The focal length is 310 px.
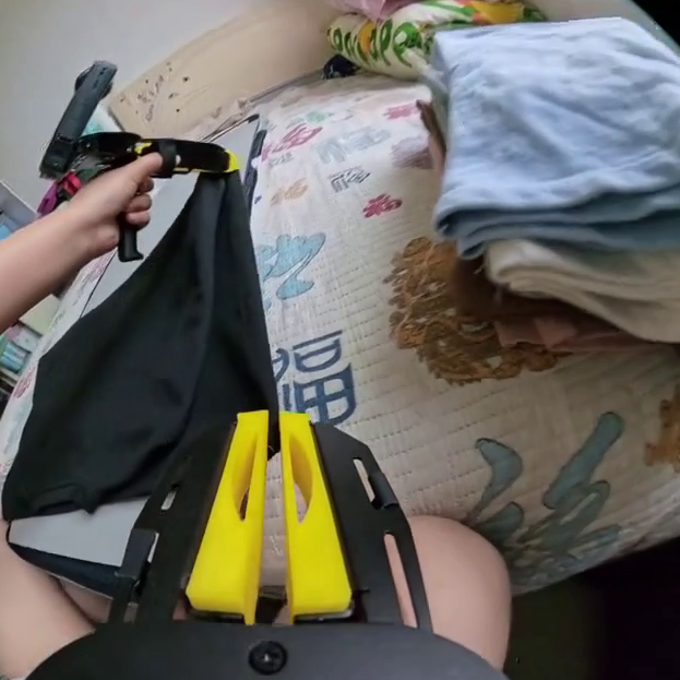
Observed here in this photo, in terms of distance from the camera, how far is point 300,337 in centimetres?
37.5

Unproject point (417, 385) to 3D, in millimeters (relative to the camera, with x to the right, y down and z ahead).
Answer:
(74, 41, 291)

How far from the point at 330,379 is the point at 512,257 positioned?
0.205 meters

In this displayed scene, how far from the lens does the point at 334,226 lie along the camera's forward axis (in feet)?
1.659

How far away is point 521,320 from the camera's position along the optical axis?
290mm

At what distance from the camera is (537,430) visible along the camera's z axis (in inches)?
9.33

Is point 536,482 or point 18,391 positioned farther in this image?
point 18,391

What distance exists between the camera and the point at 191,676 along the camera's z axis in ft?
0.082

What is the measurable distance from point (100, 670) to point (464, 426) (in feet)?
0.916

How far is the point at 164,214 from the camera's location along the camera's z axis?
3.102 ft

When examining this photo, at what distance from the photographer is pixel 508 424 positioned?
24.6 centimetres

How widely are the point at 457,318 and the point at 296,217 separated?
1.223 ft

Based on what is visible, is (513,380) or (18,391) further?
(18,391)

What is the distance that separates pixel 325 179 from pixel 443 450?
58.8 centimetres

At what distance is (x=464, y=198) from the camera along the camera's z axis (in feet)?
0.666

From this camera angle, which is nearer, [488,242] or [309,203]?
[488,242]

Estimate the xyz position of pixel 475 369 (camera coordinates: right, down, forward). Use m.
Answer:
(0.128, 0.022, 0.283)

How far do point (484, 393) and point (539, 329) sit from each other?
0.296ft

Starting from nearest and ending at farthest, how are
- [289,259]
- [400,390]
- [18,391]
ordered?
1. [400,390]
2. [289,259]
3. [18,391]

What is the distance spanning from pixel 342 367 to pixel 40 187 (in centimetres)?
398.1

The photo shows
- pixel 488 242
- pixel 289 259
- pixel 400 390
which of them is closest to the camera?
pixel 488 242

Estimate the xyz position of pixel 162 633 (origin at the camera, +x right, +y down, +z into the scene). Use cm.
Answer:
(-2.9, 5.0, 3.0)

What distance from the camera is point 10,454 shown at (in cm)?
51.2
